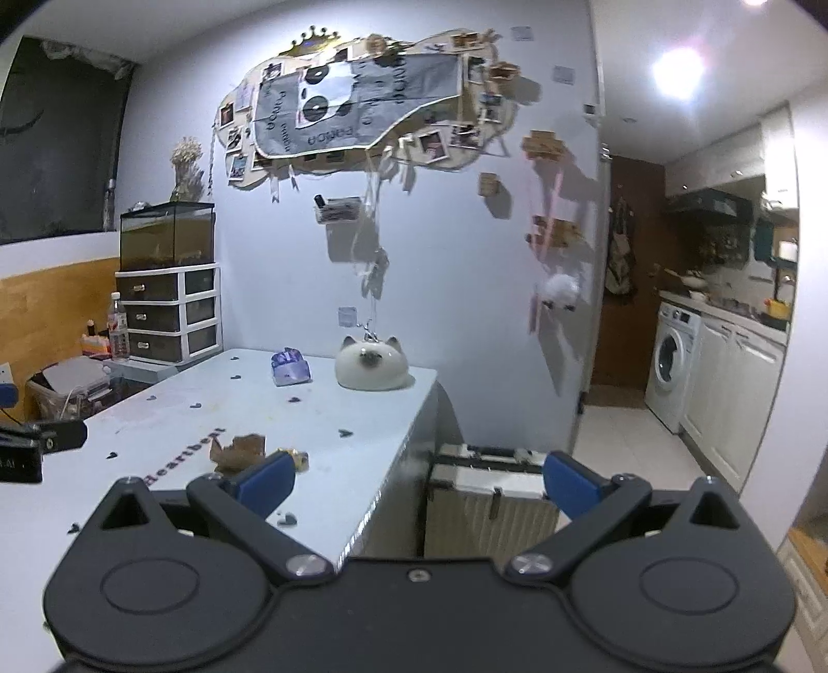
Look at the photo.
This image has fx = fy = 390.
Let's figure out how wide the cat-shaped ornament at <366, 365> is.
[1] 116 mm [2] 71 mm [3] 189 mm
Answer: 1
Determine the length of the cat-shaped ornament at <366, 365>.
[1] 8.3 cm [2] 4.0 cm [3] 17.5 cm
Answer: 3
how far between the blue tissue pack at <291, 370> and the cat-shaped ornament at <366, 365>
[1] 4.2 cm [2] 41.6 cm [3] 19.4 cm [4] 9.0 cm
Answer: 3
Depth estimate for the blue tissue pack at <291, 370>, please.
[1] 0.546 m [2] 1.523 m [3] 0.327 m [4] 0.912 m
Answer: 4
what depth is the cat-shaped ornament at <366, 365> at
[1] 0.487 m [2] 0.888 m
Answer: 2
